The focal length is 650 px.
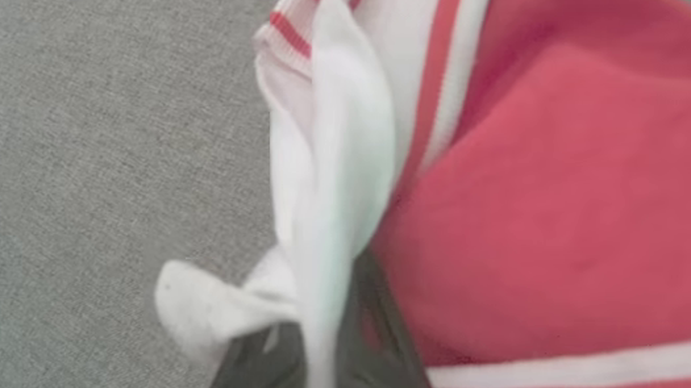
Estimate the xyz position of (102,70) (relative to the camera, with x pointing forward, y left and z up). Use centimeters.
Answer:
(24.1, 9.1, 4.6)

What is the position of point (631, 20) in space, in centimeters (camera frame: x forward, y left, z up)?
(13.5, -5.8, 3.5)

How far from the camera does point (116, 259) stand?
20.7 centimetres

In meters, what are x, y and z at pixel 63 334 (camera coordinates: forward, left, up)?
(0.209, 0.093, -0.047)

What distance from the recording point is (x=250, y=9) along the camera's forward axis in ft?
0.71

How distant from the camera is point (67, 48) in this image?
0.26 meters

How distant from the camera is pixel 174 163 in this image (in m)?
0.21

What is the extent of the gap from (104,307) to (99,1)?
0.418 ft

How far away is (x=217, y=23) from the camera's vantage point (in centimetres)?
22.2

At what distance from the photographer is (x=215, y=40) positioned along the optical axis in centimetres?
22.0

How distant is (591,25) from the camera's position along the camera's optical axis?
0.14m

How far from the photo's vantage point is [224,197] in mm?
195

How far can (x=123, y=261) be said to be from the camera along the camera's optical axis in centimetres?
20.5
